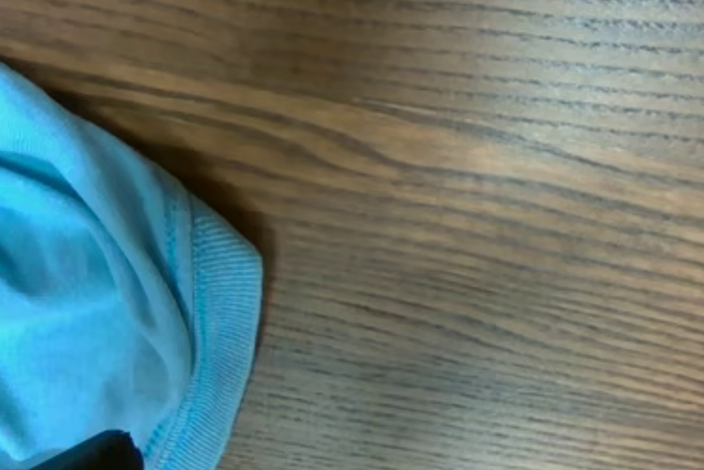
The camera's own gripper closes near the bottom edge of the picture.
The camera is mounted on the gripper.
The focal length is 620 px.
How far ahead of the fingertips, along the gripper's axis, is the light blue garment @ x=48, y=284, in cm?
Roughly 7.3 cm.
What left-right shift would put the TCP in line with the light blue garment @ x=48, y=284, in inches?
Left by 4.1 in.
